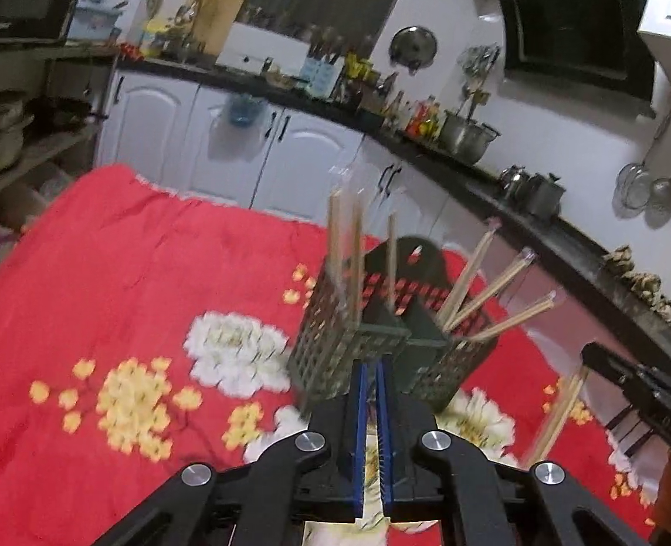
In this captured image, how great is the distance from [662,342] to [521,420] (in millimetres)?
307

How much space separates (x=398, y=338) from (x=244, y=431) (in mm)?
146

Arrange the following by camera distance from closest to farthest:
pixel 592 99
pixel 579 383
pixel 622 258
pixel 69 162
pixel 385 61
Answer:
pixel 579 383
pixel 622 258
pixel 592 99
pixel 69 162
pixel 385 61

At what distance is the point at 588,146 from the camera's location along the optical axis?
1.082 metres

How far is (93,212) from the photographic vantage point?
418 millimetres

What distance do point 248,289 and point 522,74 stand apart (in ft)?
5.498

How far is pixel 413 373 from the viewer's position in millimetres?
324

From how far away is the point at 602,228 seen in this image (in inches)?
39.65

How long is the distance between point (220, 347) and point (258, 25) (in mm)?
2106

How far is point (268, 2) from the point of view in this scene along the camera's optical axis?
1.725 meters

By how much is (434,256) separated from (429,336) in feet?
0.255

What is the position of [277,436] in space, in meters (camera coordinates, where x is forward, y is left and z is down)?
(0.267, 0.048, 0.130)

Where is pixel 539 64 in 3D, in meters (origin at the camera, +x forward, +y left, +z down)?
(1.228, -0.882, -0.949)

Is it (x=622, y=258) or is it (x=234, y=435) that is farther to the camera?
(x=622, y=258)

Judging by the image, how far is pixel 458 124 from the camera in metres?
1.358

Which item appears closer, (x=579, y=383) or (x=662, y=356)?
(x=579, y=383)

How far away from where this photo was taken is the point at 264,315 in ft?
1.302

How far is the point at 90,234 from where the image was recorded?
0.382m

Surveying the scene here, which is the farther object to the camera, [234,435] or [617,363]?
[234,435]

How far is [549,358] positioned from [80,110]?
1806 millimetres

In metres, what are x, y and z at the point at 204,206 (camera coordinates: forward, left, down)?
(0.576, 0.222, -0.111)

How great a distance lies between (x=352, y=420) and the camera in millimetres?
83

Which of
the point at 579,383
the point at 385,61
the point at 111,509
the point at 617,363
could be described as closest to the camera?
the point at 111,509
